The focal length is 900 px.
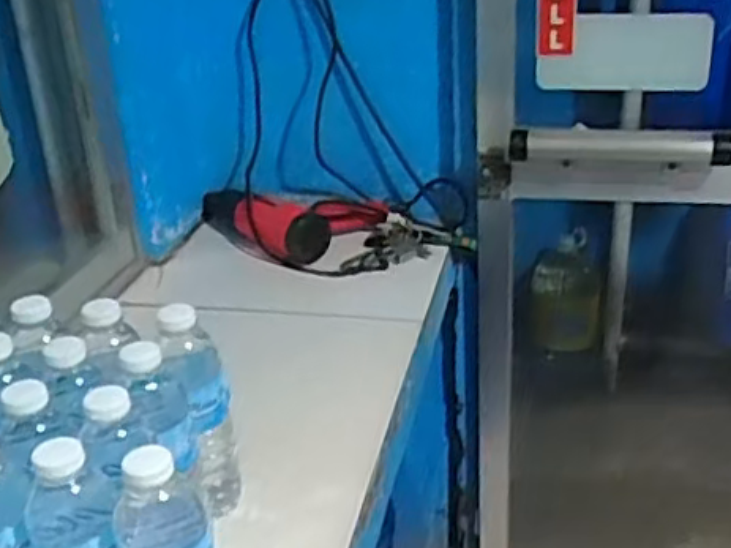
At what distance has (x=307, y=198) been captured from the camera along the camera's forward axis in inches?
55.36

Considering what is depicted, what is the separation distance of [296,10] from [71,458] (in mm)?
859

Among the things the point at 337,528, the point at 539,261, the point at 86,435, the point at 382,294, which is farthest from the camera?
the point at 539,261

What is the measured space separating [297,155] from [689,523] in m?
1.306

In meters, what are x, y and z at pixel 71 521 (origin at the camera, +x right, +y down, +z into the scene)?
(-0.198, 0.168, 0.616)

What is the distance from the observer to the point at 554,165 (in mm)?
1202

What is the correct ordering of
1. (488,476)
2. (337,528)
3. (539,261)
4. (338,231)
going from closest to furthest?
(337,528) < (338,231) < (488,476) < (539,261)

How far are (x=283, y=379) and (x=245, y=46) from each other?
20.63 inches

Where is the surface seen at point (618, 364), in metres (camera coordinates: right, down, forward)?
(0.712, 0.253, 2.481)

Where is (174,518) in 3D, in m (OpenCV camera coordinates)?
(-0.131, 0.169, 0.622)

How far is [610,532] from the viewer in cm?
200.5

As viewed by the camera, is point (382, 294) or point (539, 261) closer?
point (382, 294)

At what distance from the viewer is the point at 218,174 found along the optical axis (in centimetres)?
137.4

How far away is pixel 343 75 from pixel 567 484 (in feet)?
3.947

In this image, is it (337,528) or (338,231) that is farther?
(338,231)

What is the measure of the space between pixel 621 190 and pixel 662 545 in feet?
3.625

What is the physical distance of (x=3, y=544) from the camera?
611 millimetres

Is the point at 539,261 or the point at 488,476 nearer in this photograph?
the point at 488,476

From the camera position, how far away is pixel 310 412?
1029 mm

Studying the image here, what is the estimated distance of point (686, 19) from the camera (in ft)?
3.746

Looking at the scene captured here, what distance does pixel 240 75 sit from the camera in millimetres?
1337

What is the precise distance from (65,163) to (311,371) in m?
0.444

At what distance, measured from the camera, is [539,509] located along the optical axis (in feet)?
6.805
